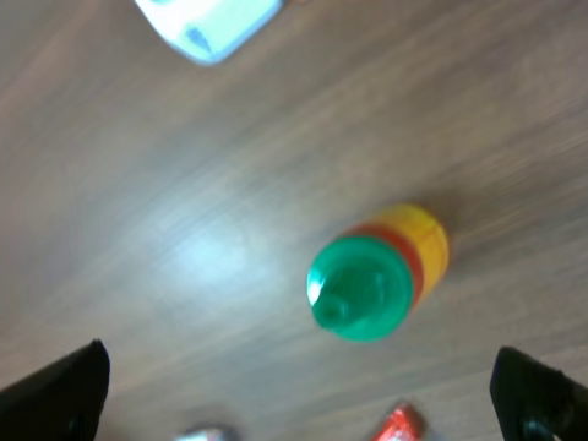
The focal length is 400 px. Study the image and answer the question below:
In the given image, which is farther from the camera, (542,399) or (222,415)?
(222,415)

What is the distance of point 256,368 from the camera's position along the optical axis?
355 millimetres

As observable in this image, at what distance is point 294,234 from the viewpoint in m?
0.331

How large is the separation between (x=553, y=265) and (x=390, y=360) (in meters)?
0.133

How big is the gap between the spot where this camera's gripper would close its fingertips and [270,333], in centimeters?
26.1

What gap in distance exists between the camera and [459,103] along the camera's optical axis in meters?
0.272

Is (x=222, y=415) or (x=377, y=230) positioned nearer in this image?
(x=377, y=230)

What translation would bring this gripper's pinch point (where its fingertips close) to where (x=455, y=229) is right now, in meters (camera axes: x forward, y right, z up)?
(0.184, 0.112, 0.028)

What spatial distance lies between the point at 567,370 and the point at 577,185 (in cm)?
12.1

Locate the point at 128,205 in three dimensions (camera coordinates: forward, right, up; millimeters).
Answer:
(407, -169, 16)

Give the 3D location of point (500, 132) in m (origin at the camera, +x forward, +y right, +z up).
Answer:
(0.263, 0.138, 0.059)

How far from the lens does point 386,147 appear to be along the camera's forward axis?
29.5cm

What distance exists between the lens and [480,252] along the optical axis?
273 mm

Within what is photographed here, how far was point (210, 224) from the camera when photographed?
36.6cm

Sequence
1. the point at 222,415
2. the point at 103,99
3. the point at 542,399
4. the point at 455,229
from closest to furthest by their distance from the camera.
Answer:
the point at 542,399
the point at 455,229
the point at 222,415
the point at 103,99

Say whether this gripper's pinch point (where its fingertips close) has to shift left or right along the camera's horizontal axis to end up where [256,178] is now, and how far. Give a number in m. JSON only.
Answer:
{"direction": "left", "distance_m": 0.033}

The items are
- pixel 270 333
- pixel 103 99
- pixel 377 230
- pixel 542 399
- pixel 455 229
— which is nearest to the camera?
pixel 542 399

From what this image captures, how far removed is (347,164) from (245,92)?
0.366ft

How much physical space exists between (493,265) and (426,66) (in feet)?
0.480

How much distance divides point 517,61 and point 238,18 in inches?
7.97

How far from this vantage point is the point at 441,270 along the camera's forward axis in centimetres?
26.9

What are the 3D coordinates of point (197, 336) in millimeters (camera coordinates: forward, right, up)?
(380, -92, -110)

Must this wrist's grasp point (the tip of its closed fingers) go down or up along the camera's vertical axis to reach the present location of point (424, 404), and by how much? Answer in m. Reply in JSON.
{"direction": "down", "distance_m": 0.104}

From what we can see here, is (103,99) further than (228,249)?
Yes

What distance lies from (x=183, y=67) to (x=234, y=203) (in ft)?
0.446

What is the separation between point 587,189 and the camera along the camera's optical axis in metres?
0.245

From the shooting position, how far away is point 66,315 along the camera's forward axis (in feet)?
1.505
